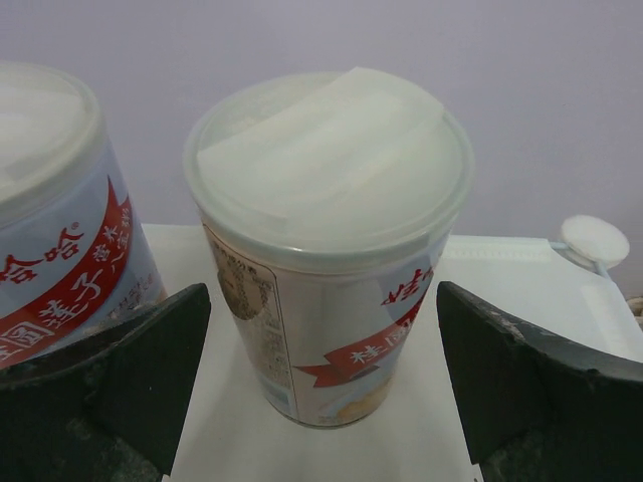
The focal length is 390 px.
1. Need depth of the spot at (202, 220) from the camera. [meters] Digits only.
0.084
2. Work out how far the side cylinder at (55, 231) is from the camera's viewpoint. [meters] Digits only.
0.091
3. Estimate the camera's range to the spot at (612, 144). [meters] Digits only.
0.343
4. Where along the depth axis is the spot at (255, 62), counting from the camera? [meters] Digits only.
0.299
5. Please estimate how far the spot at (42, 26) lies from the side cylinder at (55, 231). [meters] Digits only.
0.289
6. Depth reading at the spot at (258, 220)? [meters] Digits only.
0.075
